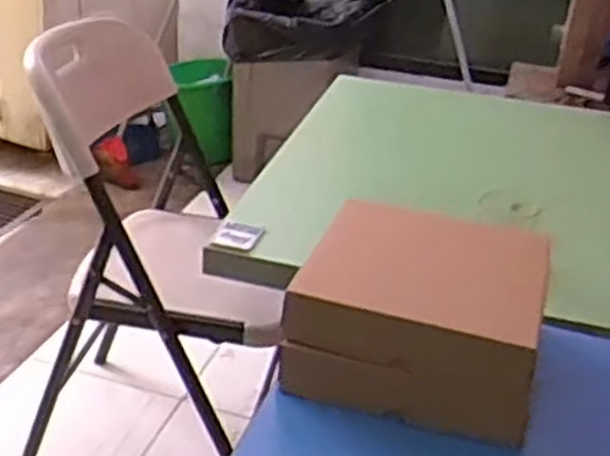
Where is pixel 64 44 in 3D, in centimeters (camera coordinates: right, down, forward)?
(-45.9, -35.0, 161.7)

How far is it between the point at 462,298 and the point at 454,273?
0.96 inches

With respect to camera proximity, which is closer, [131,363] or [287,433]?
[287,433]

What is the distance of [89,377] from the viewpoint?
2.00 metres

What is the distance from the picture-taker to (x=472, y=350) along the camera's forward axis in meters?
0.77

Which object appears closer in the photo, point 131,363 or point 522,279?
point 522,279

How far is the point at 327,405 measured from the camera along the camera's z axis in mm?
839

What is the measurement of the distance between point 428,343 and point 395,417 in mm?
92

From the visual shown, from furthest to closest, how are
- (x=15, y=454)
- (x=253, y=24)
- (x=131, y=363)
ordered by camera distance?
1. (x=253, y=24)
2. (x=131, y=363)
3. (x=15, y=454)

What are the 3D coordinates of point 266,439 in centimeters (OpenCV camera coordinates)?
(-3.4, 18.6, 77.3)

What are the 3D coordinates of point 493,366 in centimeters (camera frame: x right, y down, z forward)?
(16.2, 11.9, 77.0)

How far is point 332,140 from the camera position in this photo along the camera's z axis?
1900 millimetres

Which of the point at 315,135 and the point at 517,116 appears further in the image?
the point at 315,135

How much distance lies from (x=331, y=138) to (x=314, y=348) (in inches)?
43.91

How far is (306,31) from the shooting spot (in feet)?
9.45

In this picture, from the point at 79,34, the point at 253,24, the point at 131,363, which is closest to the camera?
the point at 79,34

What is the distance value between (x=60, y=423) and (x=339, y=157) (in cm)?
84.9

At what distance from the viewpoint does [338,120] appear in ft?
6.03

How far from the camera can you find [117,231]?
4.758ft

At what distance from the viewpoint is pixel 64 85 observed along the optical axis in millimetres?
1654

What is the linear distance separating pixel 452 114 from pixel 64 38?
0.77 metres

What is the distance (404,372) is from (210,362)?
1.49 meters

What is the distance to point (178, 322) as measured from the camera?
1.49 m
